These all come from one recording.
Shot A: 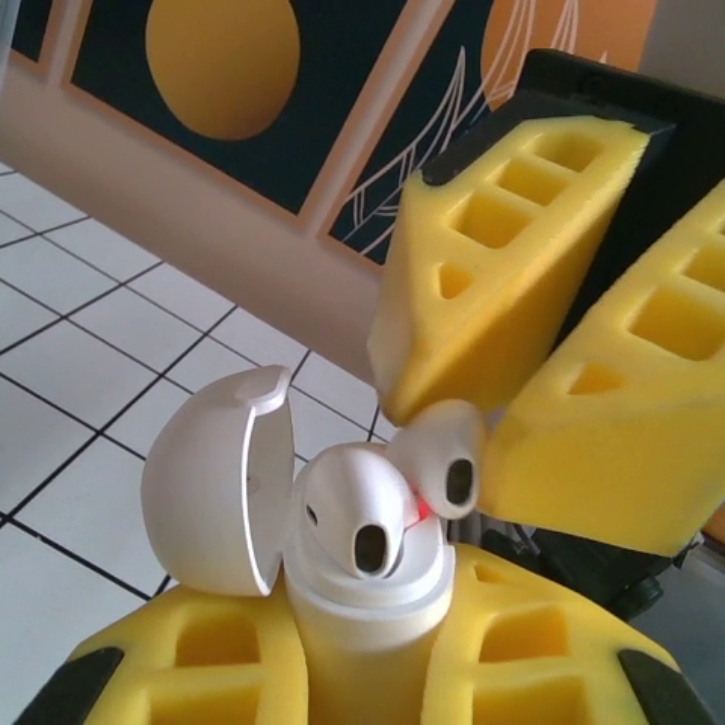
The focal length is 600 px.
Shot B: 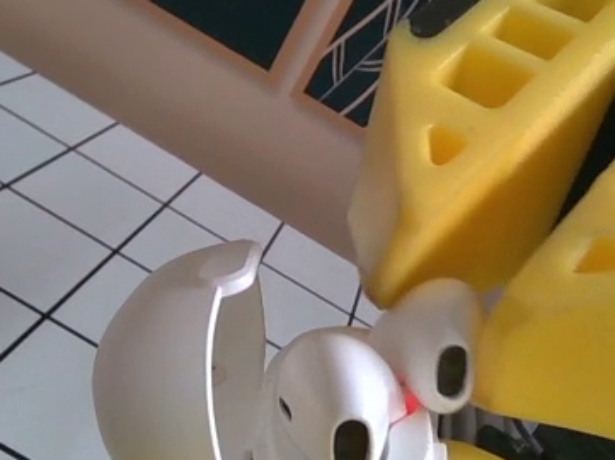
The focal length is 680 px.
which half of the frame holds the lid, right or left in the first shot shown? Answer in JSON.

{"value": "left"}

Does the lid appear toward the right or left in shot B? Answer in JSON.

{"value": "left"}

